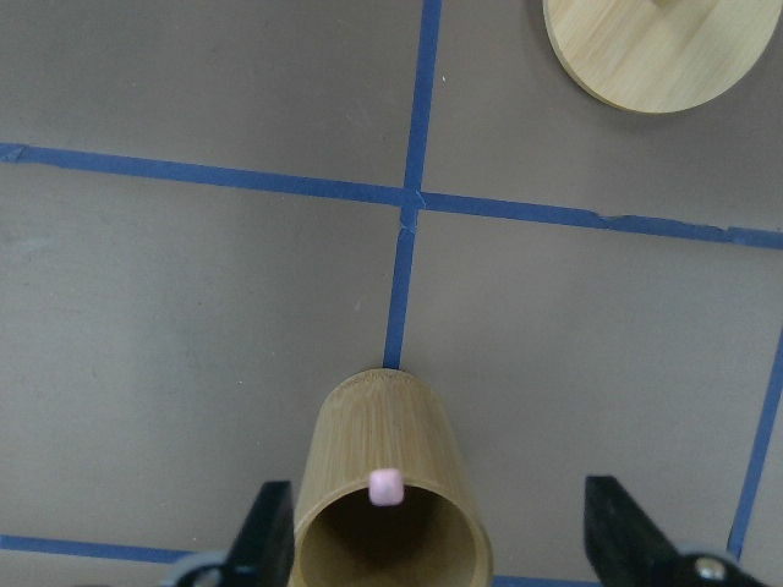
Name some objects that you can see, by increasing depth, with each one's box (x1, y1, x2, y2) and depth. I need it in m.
wooden cup: [289, 369, 492, 587], 0.274 m
round wooden lid: [543, 0, 783, 114], 0.301 m

